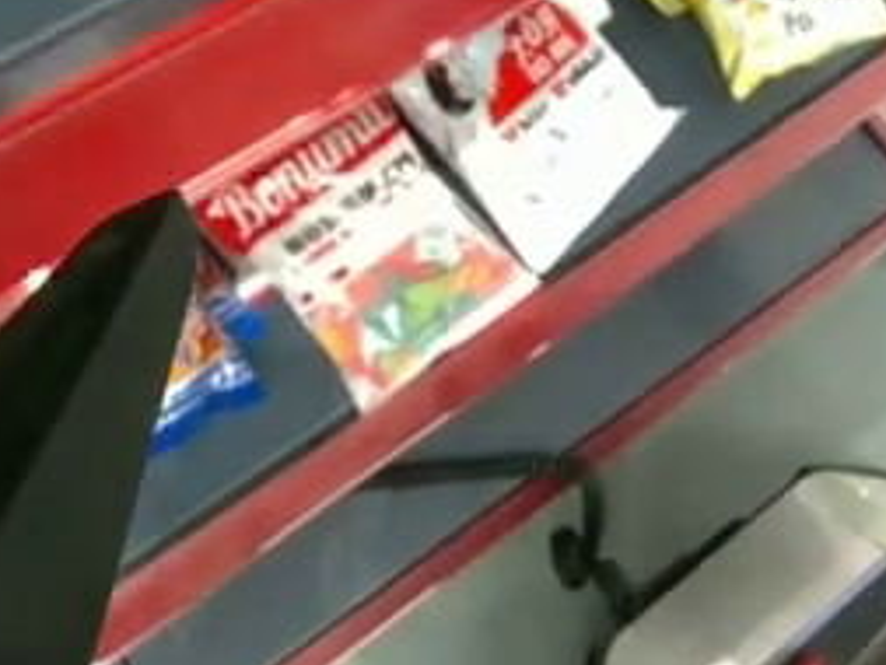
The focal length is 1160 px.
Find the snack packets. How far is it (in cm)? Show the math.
Pixel: (492, 166)
Opposite edges: (463, 185), (626, 63)
Span in pixels = √((626 - 463)² + (185 - 63)²) = 204 px
Physical span ≈ 12.6 cm
Distance = focal length × physical span / span in pixels = 1160 × 12.6 / 204 = 71.6 cm
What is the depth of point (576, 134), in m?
0.68
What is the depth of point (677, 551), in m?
1.12
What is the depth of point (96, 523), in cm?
10.0
